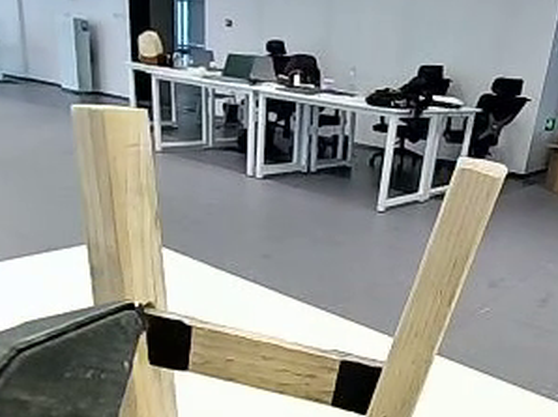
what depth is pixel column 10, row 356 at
Roughly 7.0 cm.
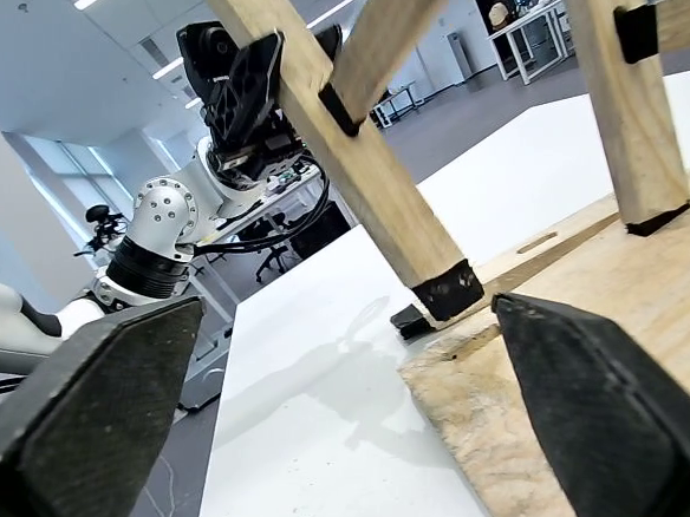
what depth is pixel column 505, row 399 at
Roughly 17.6 cm.
